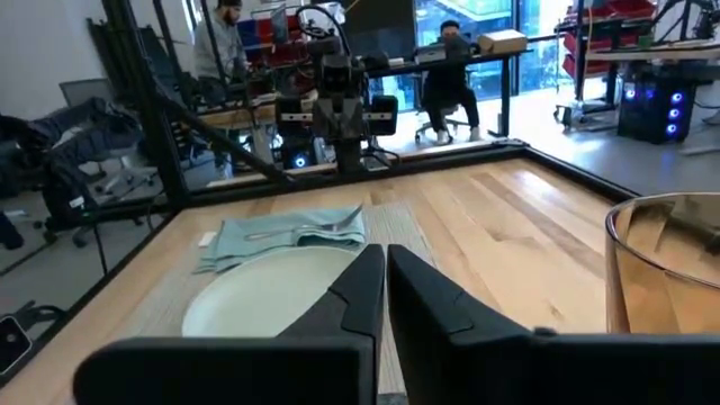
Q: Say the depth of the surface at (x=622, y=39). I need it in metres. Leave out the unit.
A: 3.275
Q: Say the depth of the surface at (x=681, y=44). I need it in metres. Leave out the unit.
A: 2.705
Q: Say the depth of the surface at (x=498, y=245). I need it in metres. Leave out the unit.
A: 0.484
